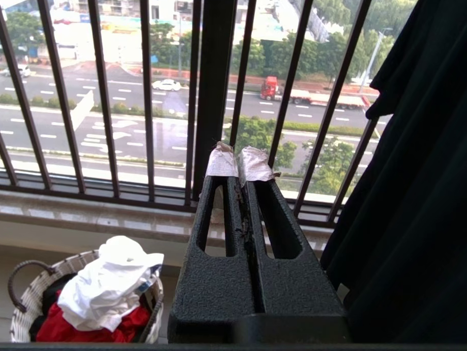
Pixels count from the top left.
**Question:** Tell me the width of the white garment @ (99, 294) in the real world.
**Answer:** roughly 16.3 cm

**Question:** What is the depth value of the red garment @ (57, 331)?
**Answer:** roughly 82.8 cm

